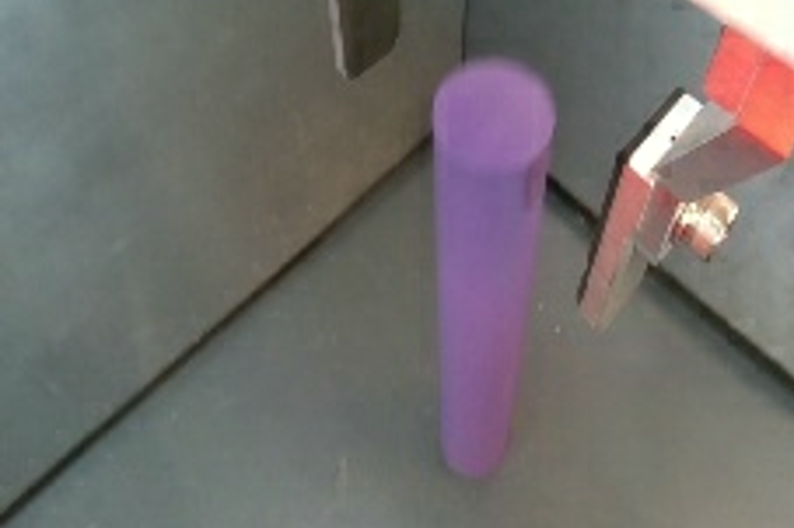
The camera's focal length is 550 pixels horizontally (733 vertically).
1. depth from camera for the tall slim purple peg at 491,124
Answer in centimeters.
14.3 cm
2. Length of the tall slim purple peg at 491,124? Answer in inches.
5.8 in
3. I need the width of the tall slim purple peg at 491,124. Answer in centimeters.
2.8 cm
